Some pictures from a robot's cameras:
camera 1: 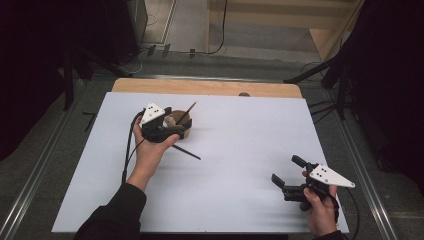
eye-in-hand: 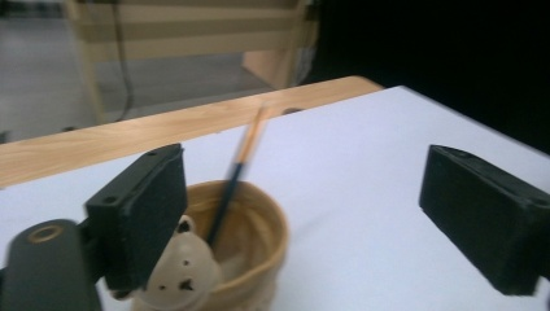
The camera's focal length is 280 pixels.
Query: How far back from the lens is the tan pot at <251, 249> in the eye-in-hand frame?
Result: 17.6 centimetres.
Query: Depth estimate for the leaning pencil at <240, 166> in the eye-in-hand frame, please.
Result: 16.8 centimetres.
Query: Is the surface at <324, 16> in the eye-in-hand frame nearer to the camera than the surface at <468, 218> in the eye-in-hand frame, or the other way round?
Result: The surface at <468, 218> in the eye-in-hand frame.
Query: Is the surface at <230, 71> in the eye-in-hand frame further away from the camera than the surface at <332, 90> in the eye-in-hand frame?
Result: Yes.
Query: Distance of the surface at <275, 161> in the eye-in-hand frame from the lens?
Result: 31.4 centimetres.
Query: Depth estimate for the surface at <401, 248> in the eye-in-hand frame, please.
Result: 24.3 centimetres.
